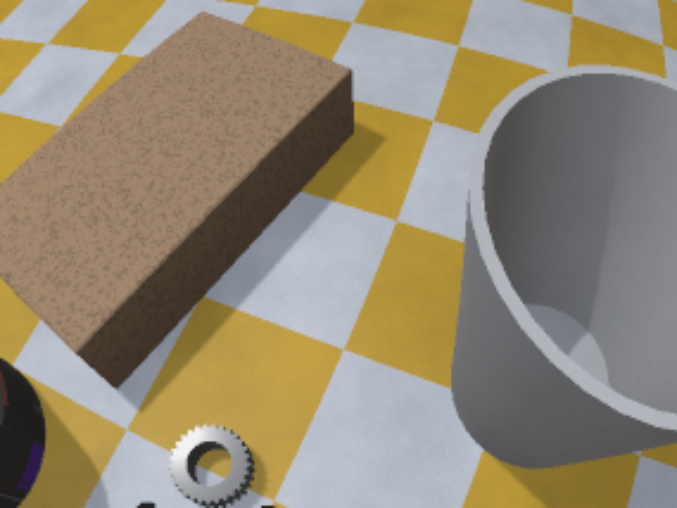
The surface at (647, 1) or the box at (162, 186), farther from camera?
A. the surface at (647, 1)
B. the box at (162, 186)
A.

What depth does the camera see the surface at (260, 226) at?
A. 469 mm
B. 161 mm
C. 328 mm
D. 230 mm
D.

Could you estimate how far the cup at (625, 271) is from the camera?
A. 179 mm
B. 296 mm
A.

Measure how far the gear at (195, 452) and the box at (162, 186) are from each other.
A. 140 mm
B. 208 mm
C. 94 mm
C.

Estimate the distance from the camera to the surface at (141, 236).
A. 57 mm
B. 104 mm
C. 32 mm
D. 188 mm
D.

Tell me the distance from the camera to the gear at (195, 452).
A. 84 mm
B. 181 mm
B.

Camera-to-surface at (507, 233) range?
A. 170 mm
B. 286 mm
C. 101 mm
A.

